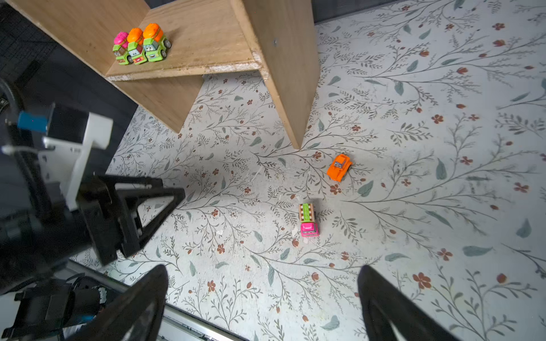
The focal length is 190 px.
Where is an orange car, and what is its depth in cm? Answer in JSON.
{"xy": [342, 162], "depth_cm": 33.2}
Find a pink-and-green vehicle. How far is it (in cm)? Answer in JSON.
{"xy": [124, 58], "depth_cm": 36.5}
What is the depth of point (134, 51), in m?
0.337
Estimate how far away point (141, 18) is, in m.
0.451
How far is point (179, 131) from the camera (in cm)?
58.8
